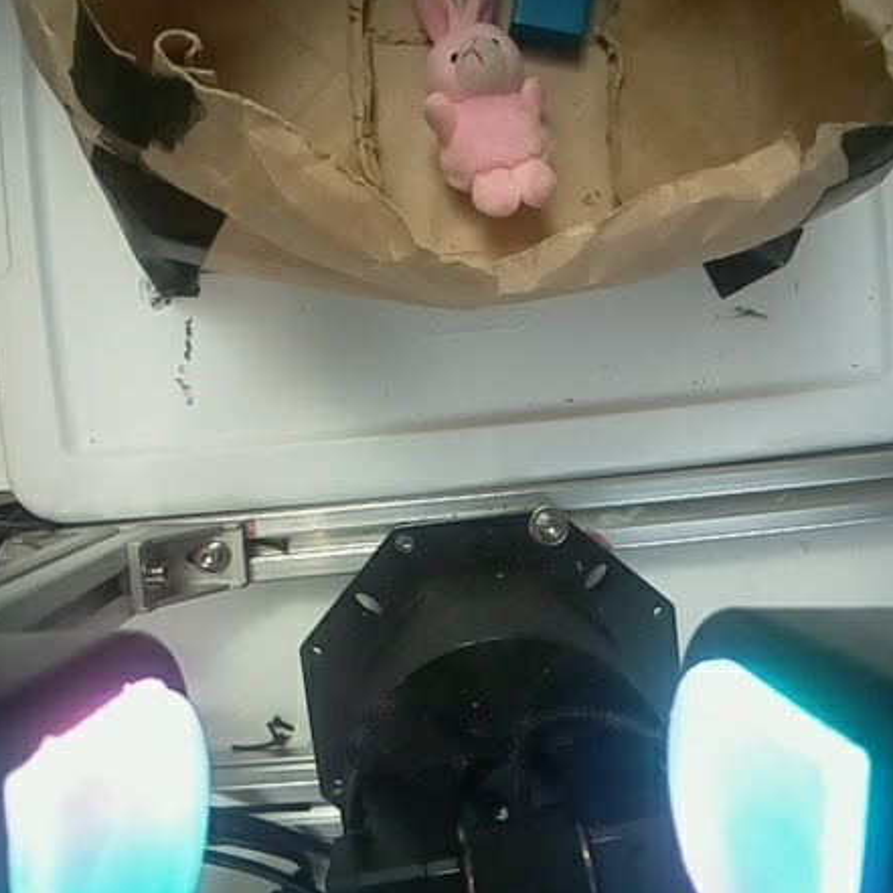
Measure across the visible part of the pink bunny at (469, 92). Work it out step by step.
Physical size: about 3.8 cm
Edges: (426, 106), (521, 77)
Size in pixels = sqrt((521 - 426)^2 + (106 - 77)^2) = 99 px
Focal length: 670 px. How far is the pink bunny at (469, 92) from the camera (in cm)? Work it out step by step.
Distance = focal length * physical size / size in pixels = 670 * 3.8 / 99 = 25.7 cm
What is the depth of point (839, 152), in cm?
15.6
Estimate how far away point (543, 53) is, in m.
0.274
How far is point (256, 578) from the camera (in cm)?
29.7
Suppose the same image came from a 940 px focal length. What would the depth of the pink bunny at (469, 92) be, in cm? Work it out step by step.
Distance = focal length * physical size / size in pixels = 940 * 3.8 / 99 = 36.1 cm
